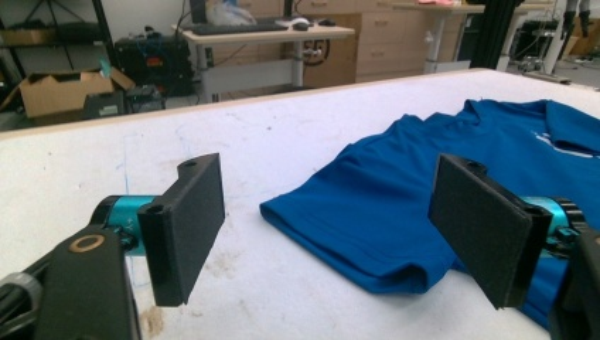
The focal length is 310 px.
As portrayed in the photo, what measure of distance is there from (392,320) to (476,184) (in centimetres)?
9.0

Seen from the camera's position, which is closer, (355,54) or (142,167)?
(142,167)

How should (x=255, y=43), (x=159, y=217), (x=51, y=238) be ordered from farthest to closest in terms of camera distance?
(x=255, y=43)
(x=51, y=238)
(x=159, y=217)

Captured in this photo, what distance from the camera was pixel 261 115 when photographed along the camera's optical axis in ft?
1.241

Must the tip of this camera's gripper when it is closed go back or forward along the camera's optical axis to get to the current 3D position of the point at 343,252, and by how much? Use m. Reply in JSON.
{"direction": "forward", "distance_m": 0.064}

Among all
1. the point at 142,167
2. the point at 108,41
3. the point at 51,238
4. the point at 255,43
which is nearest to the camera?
the point at 51,238

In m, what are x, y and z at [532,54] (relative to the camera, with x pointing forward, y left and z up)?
(3.311, -2.529, 1.255)

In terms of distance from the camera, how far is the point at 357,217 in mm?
209

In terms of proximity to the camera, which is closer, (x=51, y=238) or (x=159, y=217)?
(x=159, y=217)

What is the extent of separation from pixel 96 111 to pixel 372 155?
143.0 cm

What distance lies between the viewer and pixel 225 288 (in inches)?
6.25

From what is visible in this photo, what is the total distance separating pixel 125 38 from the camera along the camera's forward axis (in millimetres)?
2366

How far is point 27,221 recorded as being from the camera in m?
0.202

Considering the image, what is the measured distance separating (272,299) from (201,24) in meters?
1.763

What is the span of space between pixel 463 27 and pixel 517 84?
2.902 m

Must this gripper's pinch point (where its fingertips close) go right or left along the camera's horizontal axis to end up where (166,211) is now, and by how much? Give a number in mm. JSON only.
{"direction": "left", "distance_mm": 39}

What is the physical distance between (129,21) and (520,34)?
4.008m

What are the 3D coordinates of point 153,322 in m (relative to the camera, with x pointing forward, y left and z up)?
(0.142, 0.068, -0.071)

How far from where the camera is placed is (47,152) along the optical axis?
0.947 ft

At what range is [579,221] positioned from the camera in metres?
0.076

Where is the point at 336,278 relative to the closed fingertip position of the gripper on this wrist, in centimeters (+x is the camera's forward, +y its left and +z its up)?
(5.2, -1.0, -5.1)

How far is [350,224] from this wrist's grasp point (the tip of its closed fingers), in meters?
0.095

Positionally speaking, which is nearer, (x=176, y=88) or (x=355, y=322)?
(x=355, y=322)

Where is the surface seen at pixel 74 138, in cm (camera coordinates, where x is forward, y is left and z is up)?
(31.6, 23.4, 3.3)

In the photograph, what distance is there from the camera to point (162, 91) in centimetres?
251.5

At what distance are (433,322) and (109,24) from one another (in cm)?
299.6

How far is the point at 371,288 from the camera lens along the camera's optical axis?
0.517 feet
